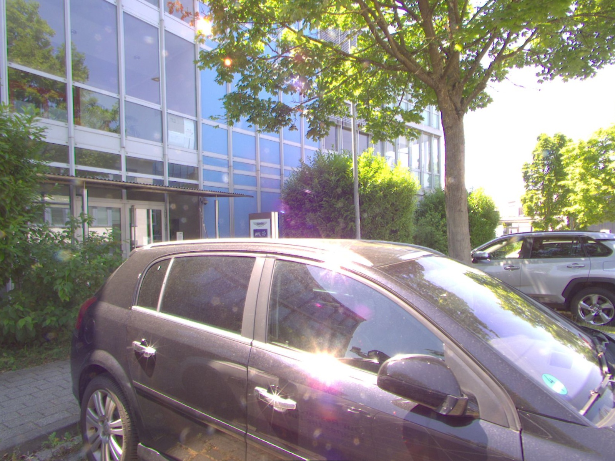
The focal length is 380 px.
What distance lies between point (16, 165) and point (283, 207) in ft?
32.3

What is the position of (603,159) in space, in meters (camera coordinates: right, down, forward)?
(15.38, -3.55, 19.59)

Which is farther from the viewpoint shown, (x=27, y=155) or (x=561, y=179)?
(x=561, y=179)

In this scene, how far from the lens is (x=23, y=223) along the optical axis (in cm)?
438

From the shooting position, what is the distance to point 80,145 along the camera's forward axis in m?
8.77

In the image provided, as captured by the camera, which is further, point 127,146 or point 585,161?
point 585,161

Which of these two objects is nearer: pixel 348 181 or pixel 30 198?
pixel 30 198

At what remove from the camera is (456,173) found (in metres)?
5.17

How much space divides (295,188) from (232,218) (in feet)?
7.84

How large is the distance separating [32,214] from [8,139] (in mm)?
941

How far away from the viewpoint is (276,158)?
14160 millimetres

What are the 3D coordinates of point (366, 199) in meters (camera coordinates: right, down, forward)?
(1.68, -0.84, 10.67)

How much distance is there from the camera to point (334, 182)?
11.0 metres

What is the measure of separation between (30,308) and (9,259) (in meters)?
0.92

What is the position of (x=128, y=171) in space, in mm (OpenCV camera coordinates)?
(-4568, -1439, 9669)

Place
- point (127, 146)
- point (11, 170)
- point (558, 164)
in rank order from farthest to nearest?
point (558, 164)
point (127, 146)
point (11, 170)

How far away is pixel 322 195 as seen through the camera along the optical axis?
36.1 ft

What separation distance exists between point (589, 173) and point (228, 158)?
64.3 feet

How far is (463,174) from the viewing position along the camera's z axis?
5171 millimetres

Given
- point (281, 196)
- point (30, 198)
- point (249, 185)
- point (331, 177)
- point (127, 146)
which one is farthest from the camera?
point (281, 196)

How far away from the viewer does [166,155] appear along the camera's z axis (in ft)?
34.8

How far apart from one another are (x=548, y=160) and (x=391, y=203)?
19.0m

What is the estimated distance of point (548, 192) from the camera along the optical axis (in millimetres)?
24916
